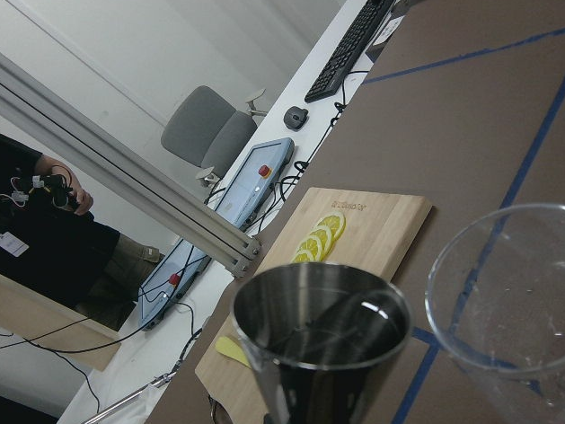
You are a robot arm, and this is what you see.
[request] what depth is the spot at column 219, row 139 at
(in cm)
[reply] about 227.6 cm
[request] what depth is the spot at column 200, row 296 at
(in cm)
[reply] about 101.3 cm
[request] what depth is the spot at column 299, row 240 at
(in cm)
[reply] about 59.8 cm
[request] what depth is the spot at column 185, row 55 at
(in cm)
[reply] about 253.2 cm
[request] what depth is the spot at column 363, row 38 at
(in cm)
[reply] about 117.9 cm
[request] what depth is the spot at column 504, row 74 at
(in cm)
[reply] about 51.3 cm
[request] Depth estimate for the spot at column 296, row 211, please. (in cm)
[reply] about 65.3 cm
